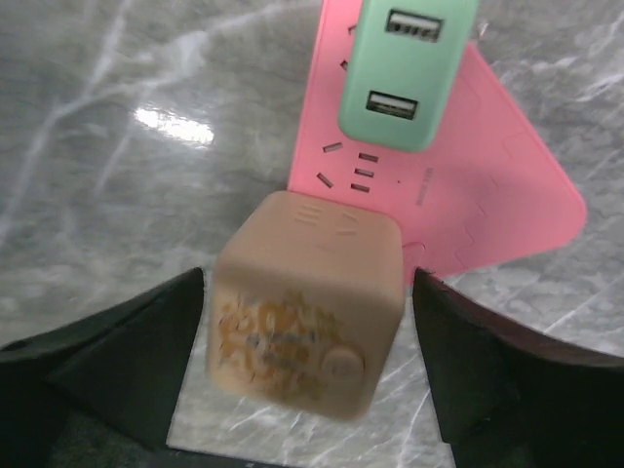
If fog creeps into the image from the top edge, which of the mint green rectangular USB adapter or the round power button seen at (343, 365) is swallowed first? the mint green rectangular USB adapter
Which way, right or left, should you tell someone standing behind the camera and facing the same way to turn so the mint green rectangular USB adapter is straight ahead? right
